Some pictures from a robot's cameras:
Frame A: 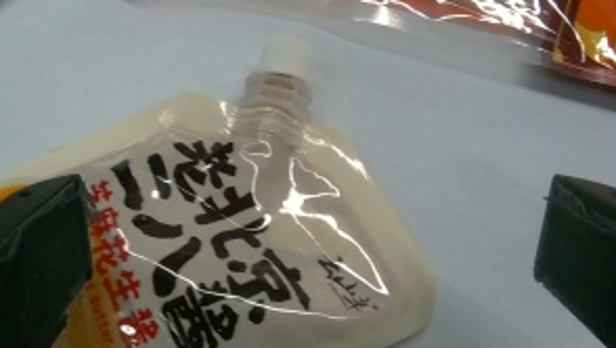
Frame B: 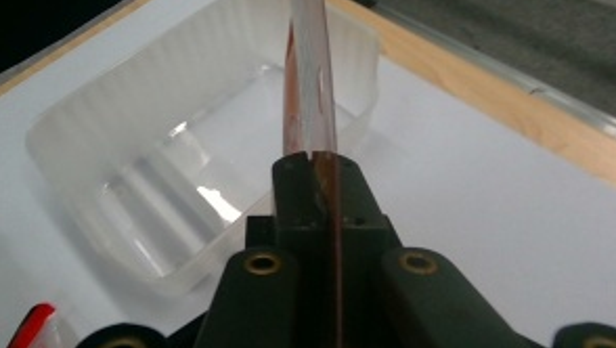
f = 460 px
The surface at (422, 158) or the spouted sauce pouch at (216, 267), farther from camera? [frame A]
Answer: Probably the surface at (422, 158).
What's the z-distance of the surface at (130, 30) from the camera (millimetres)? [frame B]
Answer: 484 mm or so.
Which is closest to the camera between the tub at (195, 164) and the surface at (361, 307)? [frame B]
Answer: the surface at (361, 307)
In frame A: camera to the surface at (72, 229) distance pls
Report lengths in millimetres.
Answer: The surface at (72, 229) sits about 79 mm away.
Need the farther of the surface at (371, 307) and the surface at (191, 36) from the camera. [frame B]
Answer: That would be the surface at (191, 36).
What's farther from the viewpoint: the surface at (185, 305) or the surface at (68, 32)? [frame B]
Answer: The surface at (68, 32), it's more distant.
